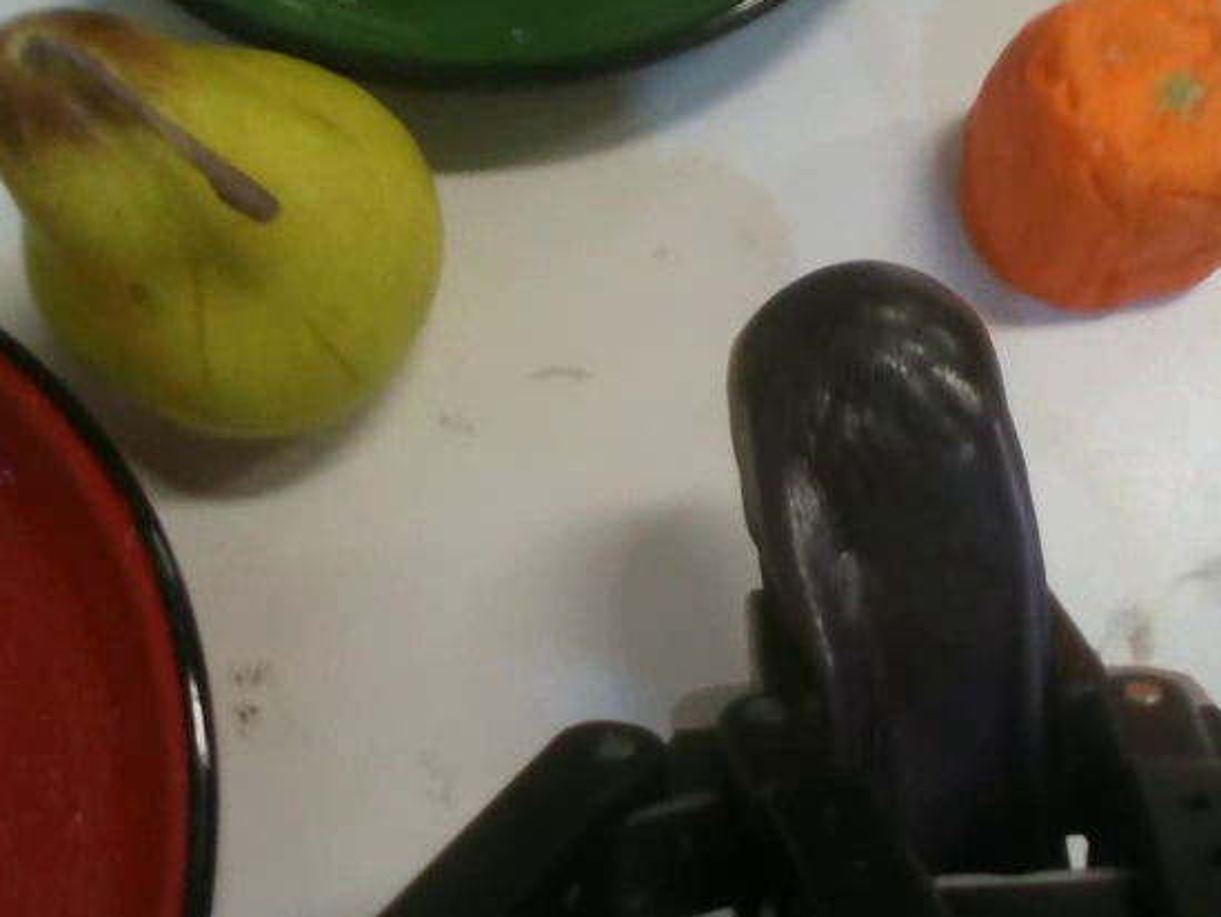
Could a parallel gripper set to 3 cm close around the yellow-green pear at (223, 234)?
No.

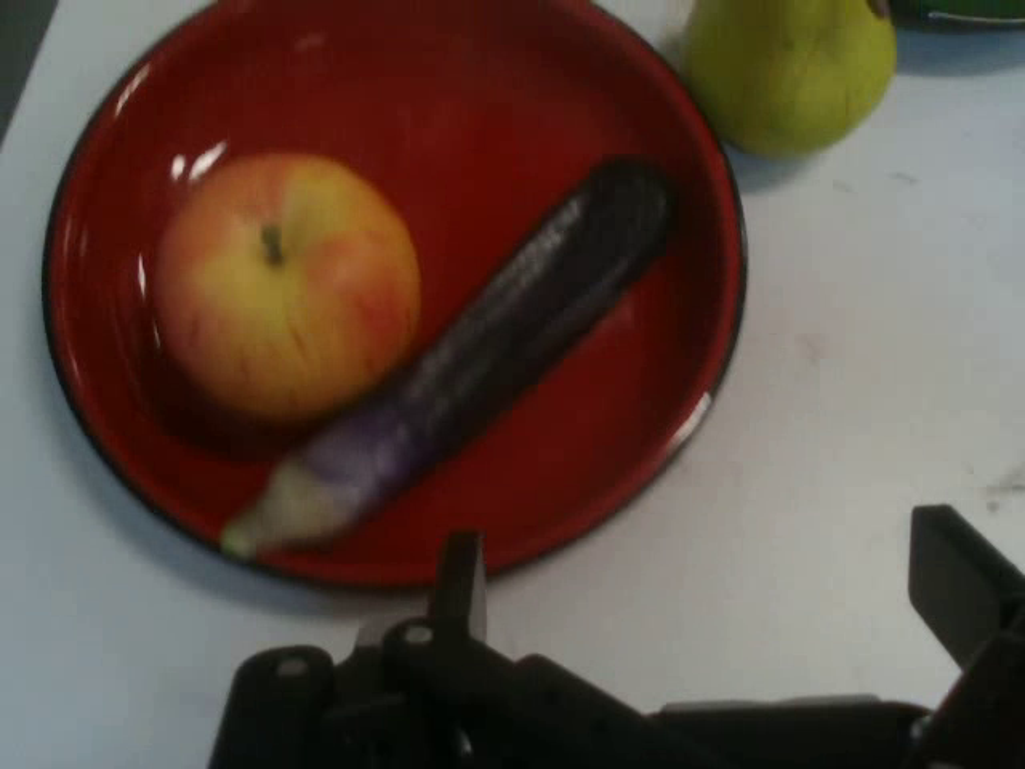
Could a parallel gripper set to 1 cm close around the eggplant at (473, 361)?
No.

